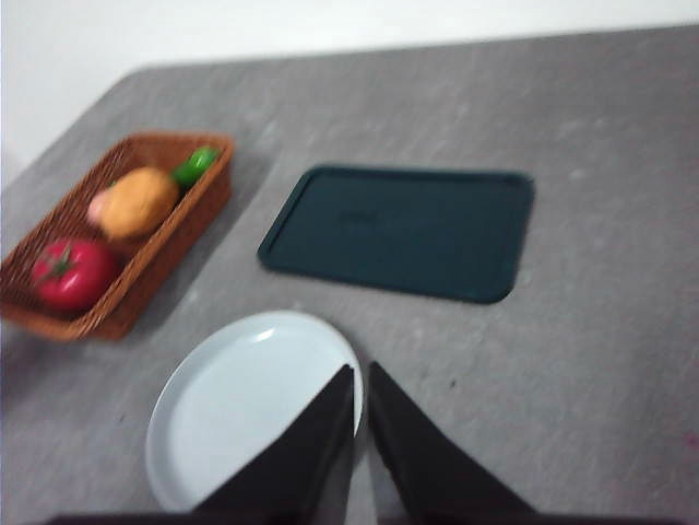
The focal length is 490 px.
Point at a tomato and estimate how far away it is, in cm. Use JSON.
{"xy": [71, 275], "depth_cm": 49.0}
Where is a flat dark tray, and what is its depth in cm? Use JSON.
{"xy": [404, 230], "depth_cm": 50.0}
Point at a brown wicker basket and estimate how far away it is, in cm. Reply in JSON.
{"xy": [154, 268], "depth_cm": 51.5}
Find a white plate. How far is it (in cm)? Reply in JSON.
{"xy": [246, 410], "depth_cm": 41.7}
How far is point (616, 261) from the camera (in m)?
0.419
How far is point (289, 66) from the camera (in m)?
0.802
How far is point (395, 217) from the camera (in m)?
0.515
